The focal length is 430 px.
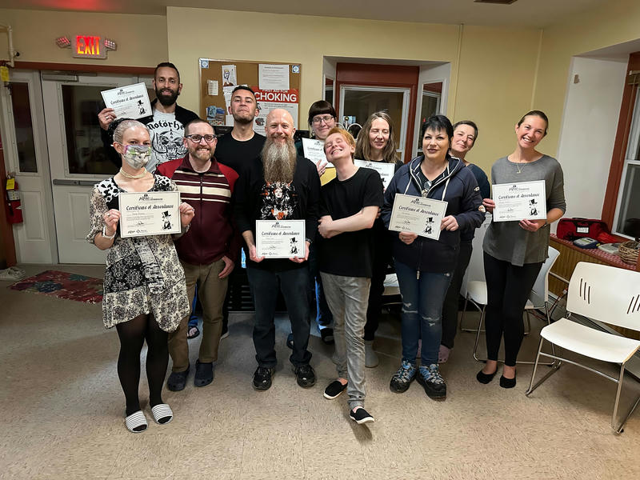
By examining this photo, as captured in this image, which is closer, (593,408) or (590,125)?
(593,408)

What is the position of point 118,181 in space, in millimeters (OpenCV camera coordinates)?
(-884, -258, 1893)

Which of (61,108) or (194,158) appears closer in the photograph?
(194,158)

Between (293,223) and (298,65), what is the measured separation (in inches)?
96.3

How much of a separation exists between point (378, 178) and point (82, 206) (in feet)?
12.8

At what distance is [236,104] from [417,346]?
1786 millimetres

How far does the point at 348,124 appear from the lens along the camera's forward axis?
453cm

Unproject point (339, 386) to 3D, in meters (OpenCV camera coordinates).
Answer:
(0.11, 0.83, 2.46)

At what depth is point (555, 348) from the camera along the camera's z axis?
122 inches

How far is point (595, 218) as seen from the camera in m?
3.87

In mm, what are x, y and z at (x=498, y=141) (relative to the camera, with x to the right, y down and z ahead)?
(1812, -1001, 4363)

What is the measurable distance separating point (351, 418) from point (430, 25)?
359 centimetres

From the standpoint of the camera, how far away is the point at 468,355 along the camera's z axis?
3.01m

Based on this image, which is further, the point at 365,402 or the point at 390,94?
the point at 390,94

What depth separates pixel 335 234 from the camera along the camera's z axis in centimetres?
216

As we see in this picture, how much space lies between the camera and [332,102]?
4480 millimetres

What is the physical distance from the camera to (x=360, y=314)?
2209 mm

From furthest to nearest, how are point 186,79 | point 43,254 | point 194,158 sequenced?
point 43,254 → point 186,79 → point 194,158

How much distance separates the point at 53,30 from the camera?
4160mm

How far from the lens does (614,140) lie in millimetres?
3686

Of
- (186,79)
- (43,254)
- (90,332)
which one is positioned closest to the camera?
(90,332)

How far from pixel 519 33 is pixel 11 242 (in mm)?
5629

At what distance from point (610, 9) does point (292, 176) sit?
292 centimetres
